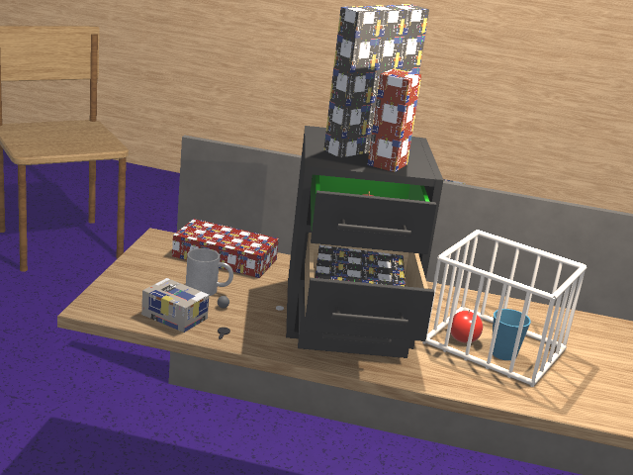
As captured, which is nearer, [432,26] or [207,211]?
[207,211]

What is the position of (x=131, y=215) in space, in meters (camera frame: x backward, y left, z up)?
(-4.085, 0.834, 0.100)

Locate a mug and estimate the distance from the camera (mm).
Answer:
(205, 270), 2058 mm

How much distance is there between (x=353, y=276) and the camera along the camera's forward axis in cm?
180.2

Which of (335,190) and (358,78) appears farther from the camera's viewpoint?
(335,190)

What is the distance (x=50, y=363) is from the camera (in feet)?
9.58

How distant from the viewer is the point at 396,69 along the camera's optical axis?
1.82 meters

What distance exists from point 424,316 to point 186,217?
114.1 cm

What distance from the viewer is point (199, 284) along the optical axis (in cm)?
207.1

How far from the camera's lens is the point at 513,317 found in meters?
2.00

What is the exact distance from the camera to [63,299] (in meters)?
3.31

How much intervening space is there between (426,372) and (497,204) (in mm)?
712

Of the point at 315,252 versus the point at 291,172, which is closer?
the point at 315,252

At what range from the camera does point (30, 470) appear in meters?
2.44

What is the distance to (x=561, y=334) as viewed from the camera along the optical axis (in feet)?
6.49

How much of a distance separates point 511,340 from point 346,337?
0.37 metres

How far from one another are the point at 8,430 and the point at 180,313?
971mm

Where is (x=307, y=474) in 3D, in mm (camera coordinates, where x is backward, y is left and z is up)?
(-2552, 26, -665)
